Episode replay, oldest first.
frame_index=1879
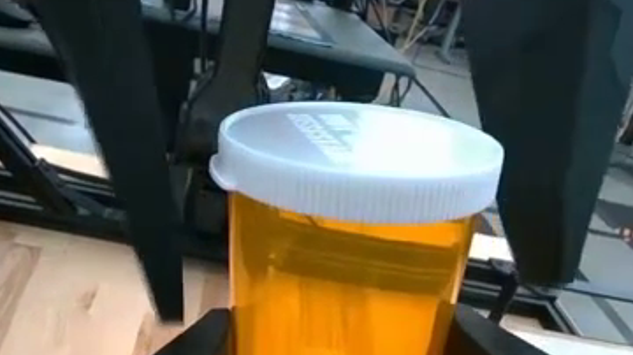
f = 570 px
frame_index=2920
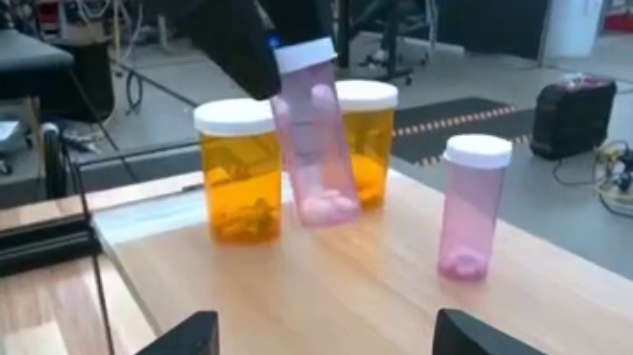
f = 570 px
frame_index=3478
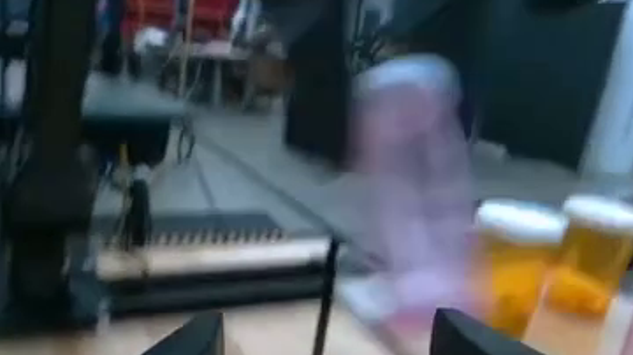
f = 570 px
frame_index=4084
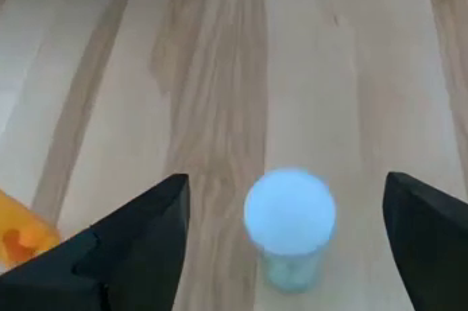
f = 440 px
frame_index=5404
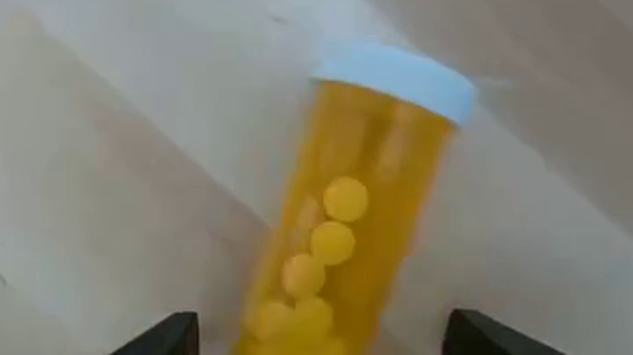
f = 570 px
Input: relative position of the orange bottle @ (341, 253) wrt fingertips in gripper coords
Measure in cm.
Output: right by 0.0, up by 2.0, back by 0.8
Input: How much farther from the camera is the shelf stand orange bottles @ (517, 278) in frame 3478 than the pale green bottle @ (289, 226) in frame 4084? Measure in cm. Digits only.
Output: 18.3
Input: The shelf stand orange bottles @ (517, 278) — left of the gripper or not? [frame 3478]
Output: no
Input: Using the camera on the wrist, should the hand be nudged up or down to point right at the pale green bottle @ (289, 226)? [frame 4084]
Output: down
